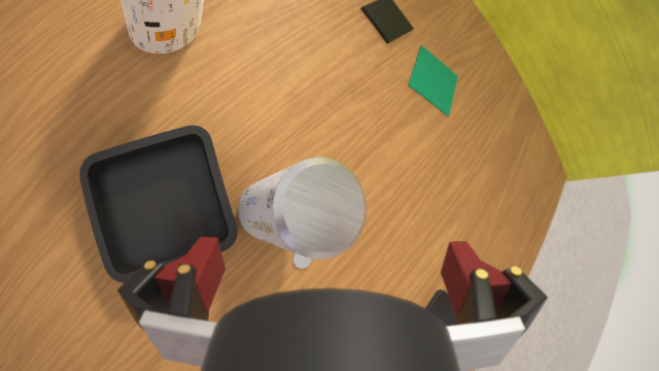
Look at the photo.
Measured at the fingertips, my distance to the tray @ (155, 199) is 18.5 centimetres.
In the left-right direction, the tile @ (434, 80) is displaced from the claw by 13.0 centimetres right.
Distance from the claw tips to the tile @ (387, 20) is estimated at 33.9 centimetres.
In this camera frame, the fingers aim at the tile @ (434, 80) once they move up.
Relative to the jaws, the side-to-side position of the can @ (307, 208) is 1.3 centimetres left.
